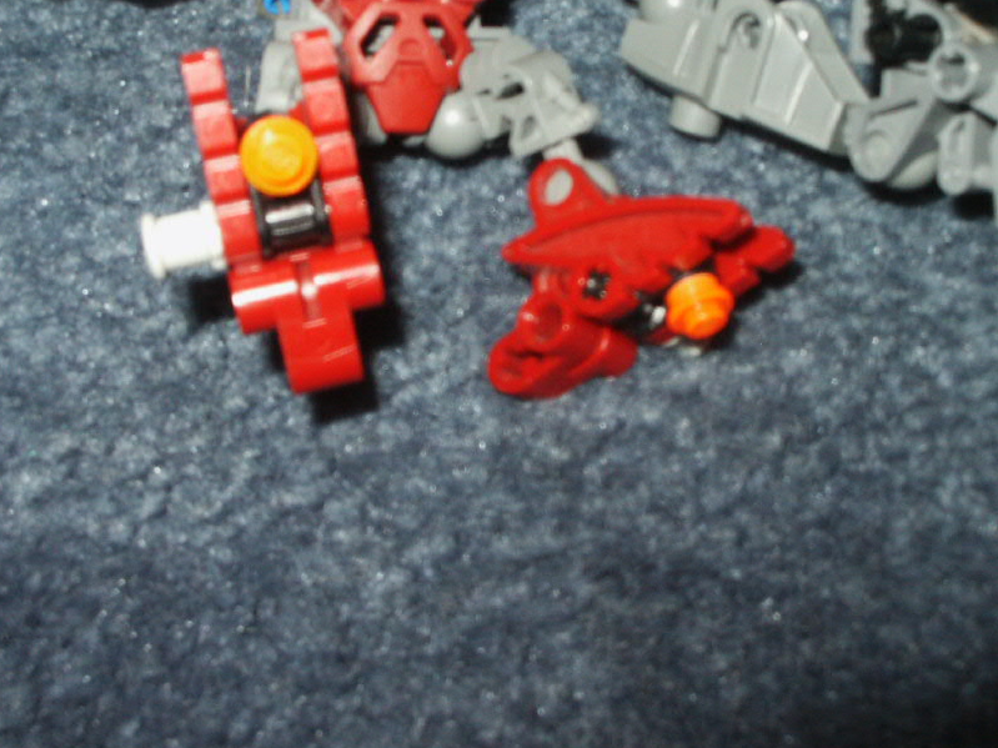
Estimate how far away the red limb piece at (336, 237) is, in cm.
18.6
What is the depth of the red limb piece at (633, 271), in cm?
20.0
